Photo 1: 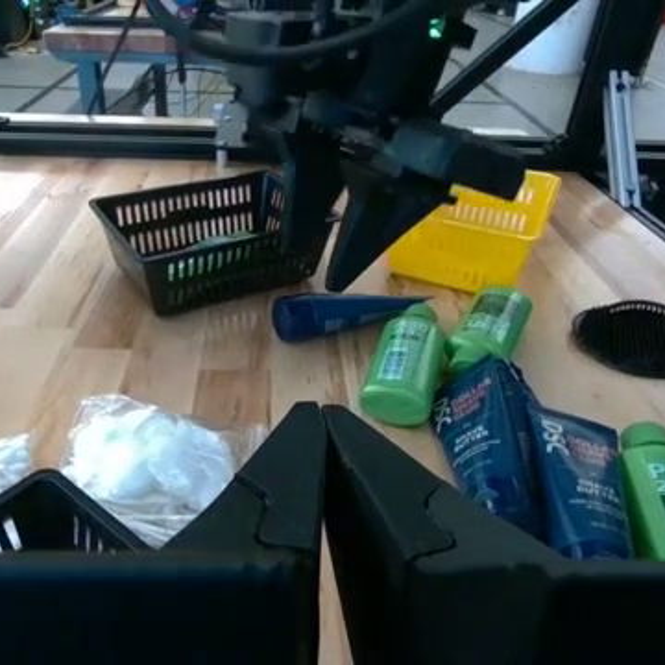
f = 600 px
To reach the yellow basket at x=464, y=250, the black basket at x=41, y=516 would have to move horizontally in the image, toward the right.
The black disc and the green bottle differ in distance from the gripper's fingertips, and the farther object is the black disc.
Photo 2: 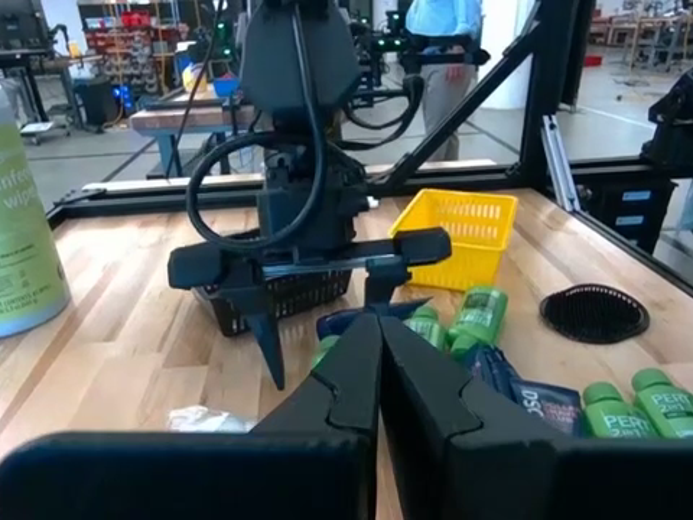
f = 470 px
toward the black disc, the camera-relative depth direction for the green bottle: farther
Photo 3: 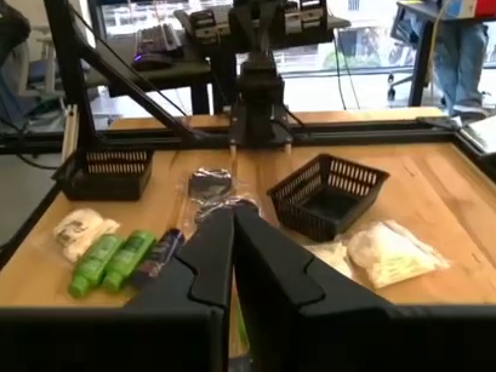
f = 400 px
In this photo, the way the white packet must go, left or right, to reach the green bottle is left.
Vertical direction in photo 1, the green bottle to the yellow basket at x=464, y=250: up.
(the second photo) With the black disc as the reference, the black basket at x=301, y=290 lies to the left in the picture.
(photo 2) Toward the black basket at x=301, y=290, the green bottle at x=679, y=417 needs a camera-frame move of 24 cm left, 7 cm up and 16 cm forward.
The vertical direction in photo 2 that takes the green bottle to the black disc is up.
